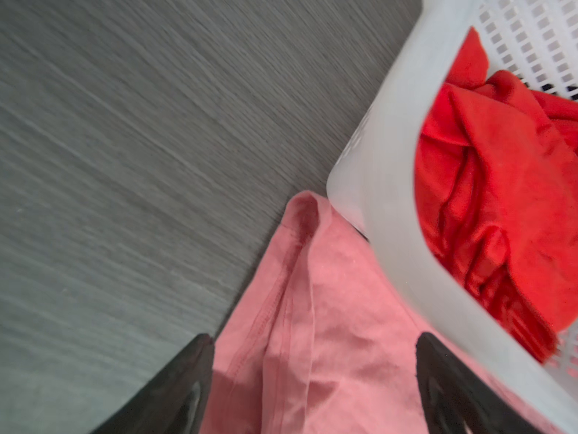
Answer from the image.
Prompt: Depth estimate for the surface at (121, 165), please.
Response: The surface at (121, 165) sits about 12.7 cm away.

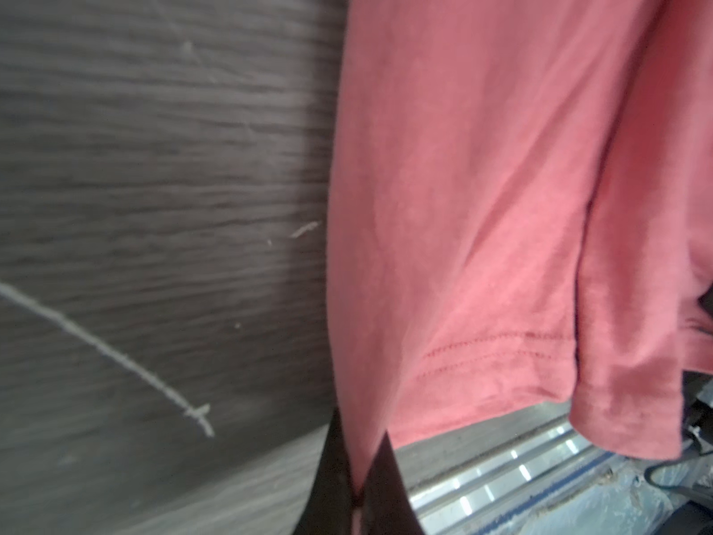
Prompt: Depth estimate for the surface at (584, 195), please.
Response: The surface at (584, 195) sits about 9.4 cm away.

